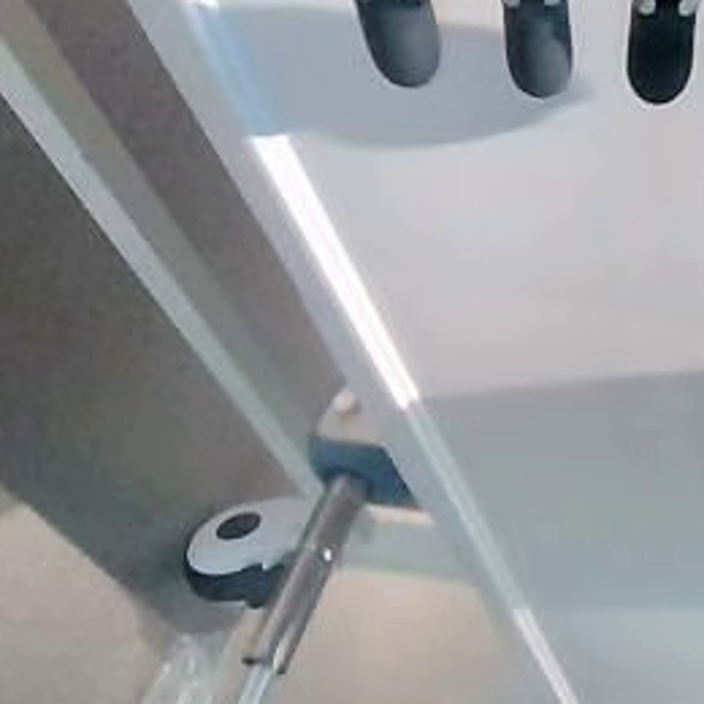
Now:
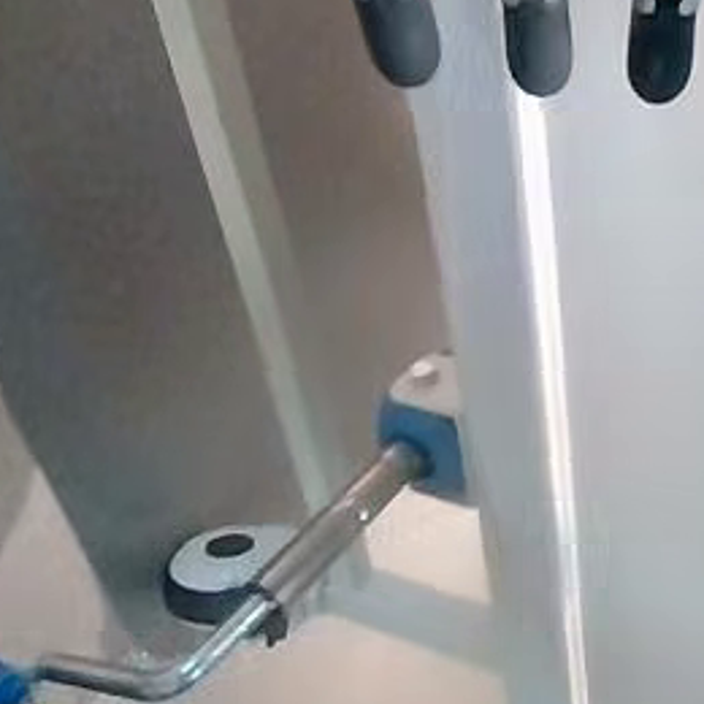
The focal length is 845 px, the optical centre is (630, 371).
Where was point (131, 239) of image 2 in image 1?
[46, 275]
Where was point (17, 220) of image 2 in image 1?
out of view
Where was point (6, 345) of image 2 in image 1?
out of view
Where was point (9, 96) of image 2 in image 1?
out of view
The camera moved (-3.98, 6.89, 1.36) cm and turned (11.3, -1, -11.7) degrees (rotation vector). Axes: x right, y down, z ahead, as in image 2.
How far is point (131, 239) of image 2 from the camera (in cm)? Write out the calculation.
Match in image 1: (46, 275)
Lens distortion: small
With the camera's turn undone = (46, 275) rotated by (-11.3, 1, 11.7) degrees = (91, 329)
Shift in y = 329 - 239 = 90 px
Pixels from centre = 329 - 371 = -42 px
Depth = (focal length * move down - pixels from centre * move ahead) / shift = (845 * 6.89 - (-42) * 1.36) / 90 = (5822.05 - (-57.12)) / 90 = 5879.17 / 90 = 65.3 cm
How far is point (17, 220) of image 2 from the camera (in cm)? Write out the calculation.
Match in image 1: out of view, so can't triangulate
Depth by eye ≈ 57.2 cm
